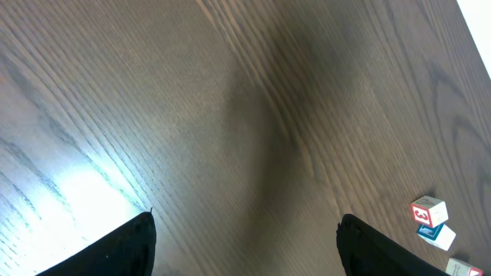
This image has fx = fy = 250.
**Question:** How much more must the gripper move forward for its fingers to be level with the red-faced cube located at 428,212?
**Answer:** 19.8 centimeters.

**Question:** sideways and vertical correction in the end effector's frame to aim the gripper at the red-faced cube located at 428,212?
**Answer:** Right 25.8 centimeters, then down 17.7 centimeters.

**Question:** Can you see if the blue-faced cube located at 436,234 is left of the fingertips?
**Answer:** Nope.

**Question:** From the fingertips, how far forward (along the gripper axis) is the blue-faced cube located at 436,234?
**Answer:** 18.7 centimeters.

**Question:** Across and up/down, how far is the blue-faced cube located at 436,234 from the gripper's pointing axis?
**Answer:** Right 27.2 centimeters, then down 20.8 centimeters.

